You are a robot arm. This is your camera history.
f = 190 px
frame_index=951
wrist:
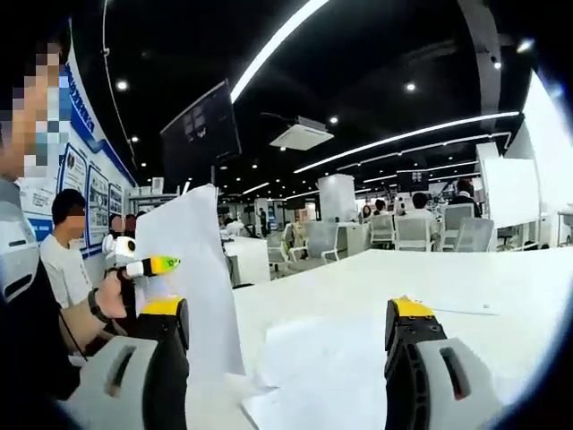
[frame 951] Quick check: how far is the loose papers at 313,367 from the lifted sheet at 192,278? 9.4 in or so.
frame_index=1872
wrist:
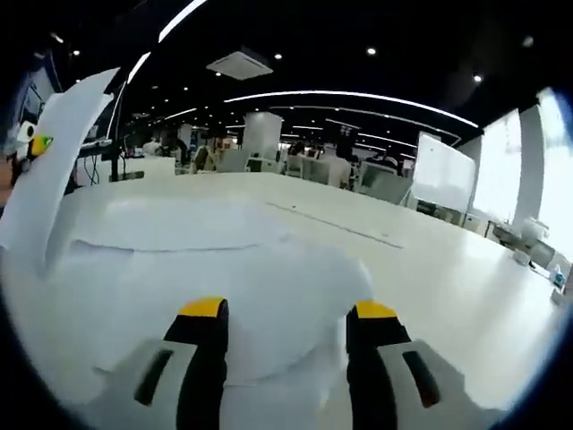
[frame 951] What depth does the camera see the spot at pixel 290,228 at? About 109.2 in from the camera.
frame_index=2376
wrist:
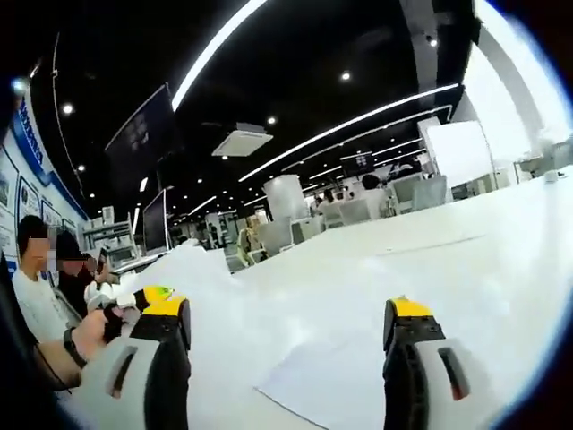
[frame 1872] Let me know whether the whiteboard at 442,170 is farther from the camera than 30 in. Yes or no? Yes.
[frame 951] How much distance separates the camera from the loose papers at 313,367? I'd say 9.0 in.
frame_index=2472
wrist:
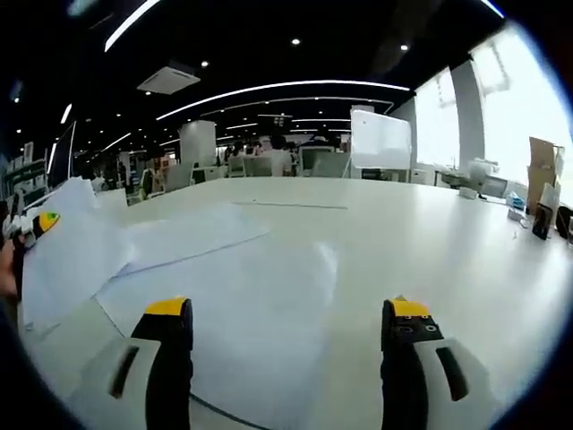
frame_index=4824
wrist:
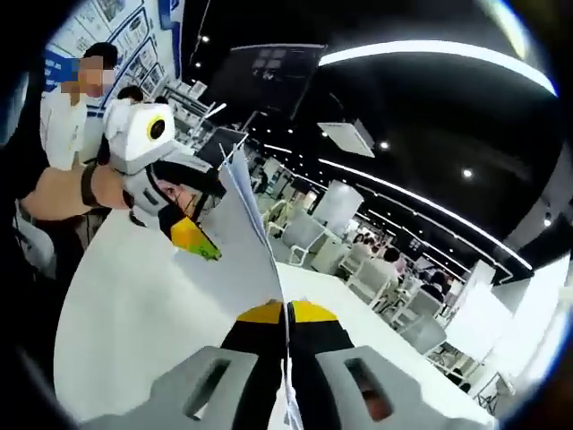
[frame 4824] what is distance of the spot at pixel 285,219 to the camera The camera is 109.2 in from the spot at pixel 285,219.
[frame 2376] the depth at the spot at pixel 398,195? Its depth is about 79.0 in.
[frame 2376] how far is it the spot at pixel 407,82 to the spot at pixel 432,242 Best guess: 156.7 in.
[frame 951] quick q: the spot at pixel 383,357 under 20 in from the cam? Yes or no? Yes.
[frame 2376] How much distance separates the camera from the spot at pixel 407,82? Roughly 95.3 in from the viewpoint.
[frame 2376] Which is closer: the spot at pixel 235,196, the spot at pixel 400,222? Pretty sure it's the spot at pixel 400,222.
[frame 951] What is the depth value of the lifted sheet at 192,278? I'd estimate 9.8 in.
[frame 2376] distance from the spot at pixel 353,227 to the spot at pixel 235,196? roughly 192.8 in
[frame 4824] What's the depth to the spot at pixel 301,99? 23.0 in, roughly.
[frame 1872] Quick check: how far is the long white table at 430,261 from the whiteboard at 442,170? 68.1 in
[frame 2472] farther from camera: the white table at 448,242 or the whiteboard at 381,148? The whiteboard is more distant.
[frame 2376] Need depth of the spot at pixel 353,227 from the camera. Close to 38.9 in.
